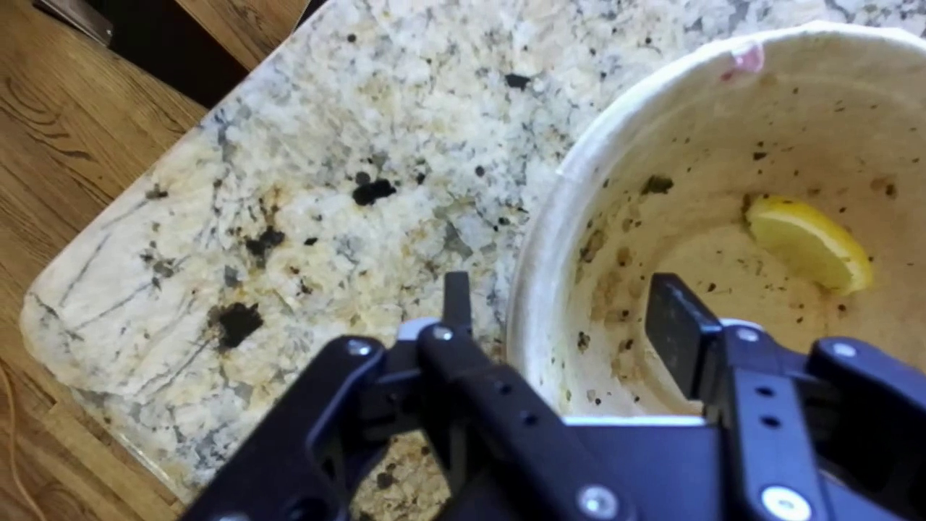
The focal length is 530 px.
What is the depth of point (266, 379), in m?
0.222
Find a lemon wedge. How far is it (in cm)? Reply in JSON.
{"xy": [810, 242], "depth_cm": 21.1}
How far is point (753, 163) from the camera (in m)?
0.217
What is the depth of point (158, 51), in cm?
57.7
